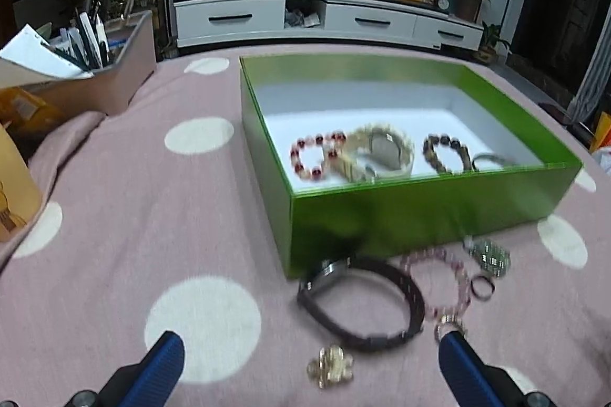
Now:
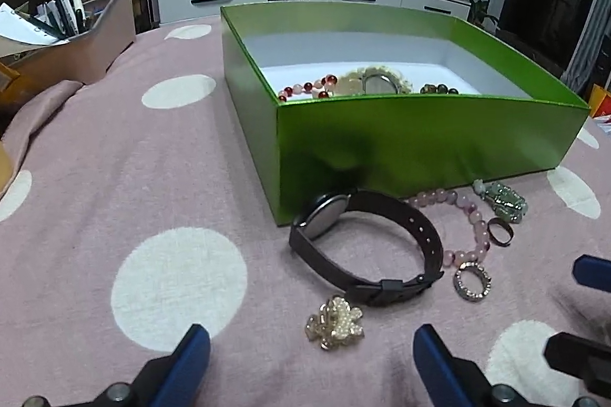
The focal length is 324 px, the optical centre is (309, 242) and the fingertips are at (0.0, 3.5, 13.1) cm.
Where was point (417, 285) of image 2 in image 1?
[399, 340]
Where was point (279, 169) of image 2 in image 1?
[291, 239]
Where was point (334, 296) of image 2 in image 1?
[332, 344]
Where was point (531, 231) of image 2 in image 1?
[514, 284]
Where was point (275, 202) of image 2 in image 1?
[286, 260]
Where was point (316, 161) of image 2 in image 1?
[323, 230]
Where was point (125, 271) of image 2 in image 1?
[155, 313]
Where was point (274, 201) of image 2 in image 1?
[285, 259]
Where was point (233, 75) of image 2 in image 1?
[249, 121]
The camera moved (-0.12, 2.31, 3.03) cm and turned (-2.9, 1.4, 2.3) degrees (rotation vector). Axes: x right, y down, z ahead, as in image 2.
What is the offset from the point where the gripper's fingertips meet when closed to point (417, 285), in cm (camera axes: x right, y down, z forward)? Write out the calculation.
In image 1: (399, 340)
Lens distortion: too large to triangulate
Estimated depth ≈ 14.2 cm
Right of the camera ≈ 4.9 cm
Down from the camera ≈ 2.0 cm
Offset = (right, down, depth) − fingertips = (4.9, 2.0, 14.2) − (0.0, 3.5, 13.1) = (4.9, -1.5, 1.1) cm
Would the fingertips close on that exact spot? maybe
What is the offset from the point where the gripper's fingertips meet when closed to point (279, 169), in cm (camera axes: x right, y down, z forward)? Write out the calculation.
In image 1: (291, 239)
Lens distortion: small
Corrected for the turn = (291, 239) rotated by (2.9, -1.4, -2.3) degrees = (283, 223)
Parallax in y = 223 − 169 = 54 px
Pixels from centre = 223 − 242 = -19 px
Depth = (focal length × move down − pixels from centre × move ahead) ÷ parallax = (324 × 2.31 − (-19) × 3.03) ÷ 54 = (748.44 − (-57.57)) ÷ 54 = 806.01 ÷ 54 = 14.9 cm
Right of the camera = (x − centre x) × depth ÷ focal length = (279 − 309) × 14.9 ÷ 324 = -1.4 cm
Down from the camera = (y − centre y) × depth ÷ focal length = (169 − 242) × 14.9 ÷ 324 = -3.4 cm
Offset = (right, down, depth) − fingertips = (-1.4, -3.4, 14.9) − (0.0, 3.5, 13.1) = (-1.4, -6.9, 1.8) cm
Would the fingertips close on that exact spot? no
